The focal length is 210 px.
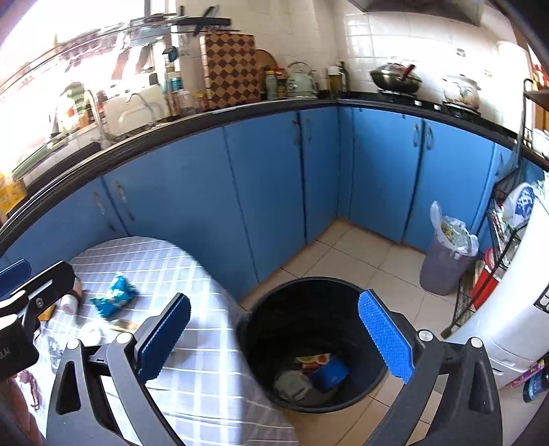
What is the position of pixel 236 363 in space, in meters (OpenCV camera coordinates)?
(-0.037, 0.129, 0.179)

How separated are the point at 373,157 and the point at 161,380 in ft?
3.83

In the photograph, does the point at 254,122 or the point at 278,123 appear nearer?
the point at 254,122

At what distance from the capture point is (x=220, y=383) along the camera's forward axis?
160 mm

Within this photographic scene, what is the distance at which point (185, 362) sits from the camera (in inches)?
7.04

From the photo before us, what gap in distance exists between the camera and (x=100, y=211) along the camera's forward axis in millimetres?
387

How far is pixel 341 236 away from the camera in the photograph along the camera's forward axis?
1.26 metres

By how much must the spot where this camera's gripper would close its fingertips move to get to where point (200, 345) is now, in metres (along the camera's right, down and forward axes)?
(-0.080, 0.085, 0.066)

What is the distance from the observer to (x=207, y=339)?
0.660 ft

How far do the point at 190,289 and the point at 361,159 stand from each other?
42.29 inches

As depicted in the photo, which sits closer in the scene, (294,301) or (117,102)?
(294,301)

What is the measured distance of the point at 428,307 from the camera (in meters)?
0.76

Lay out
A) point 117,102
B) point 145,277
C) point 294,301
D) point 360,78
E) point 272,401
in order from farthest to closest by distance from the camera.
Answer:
point 360,78
point 117,102
point 294,301
point 145,277
point 272,401

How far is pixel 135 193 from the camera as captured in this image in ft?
1.46

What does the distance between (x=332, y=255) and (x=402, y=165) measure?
0.61 metres

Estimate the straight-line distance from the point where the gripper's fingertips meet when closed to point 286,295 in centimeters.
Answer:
23.0

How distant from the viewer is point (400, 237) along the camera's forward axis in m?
1.07

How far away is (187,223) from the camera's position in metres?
0.60

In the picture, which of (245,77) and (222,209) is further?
(245,77)

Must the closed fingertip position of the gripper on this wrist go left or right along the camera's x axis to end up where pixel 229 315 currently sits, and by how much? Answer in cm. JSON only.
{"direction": "left", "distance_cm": 5.3}

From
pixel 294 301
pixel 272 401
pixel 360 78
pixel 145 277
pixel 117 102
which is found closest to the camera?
pixel 272 401

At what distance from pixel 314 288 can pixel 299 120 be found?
0.70 metres

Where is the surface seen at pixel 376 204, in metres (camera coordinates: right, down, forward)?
(0.588, -0.161, 1.099)

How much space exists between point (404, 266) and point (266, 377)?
958mm

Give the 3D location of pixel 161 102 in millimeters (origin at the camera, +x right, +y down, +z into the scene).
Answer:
(-521, -605, 737)

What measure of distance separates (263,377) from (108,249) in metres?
0.44

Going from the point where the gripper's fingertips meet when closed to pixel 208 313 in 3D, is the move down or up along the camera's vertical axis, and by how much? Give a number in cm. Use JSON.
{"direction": "down", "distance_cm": 5.8}
